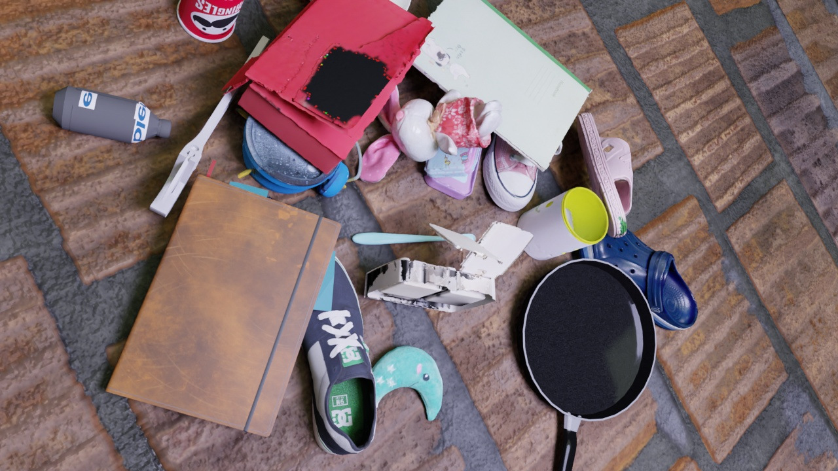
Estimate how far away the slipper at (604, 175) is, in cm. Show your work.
Opposite edges: (580, 114), (620, 237)
Real size across the line of sight ~ 19.8 cm
Size in pixels = sqrt((620 - 580)**2 + (237 - 114)**2) = 129 px
Focal length ~ 600 px
Depth = focal length * real size / size in pixels = 600 * 19.8 / 129 = 92.1 cm
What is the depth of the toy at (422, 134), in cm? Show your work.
Opposite edges: (362, 155), (501, 110)
Real size across the line of sight ~ 18.8 cm
Size in pixels = sqrt((501 - 362)**2 + (155 - 110)**2) = 146 px
Depth = focal length * real size / size in pixels = 600 * 18.8 / 146 = 77.3 cm
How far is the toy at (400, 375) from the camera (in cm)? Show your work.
Opposite edges: (427, 352), (427, 419)
Real size across the line of sight ~ 8.1 cm
Size in pixels = 419 - 352 = 67 px
Depth = focal length * real size / size in pixels = 600 * 8.1 / 67 = 72.5 cm
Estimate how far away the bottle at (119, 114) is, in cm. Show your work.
Opposite edges: (52, 105), (170, 130)
Real size across the line of sight ~ 12.8 cm
Size in pixels = sqrt((170 - 52)**2 + (130 - 105)**2) = 121 px
Depth = focal length * real size / size in pixels = 600 * 12.8 / 121 = 63.5 cm
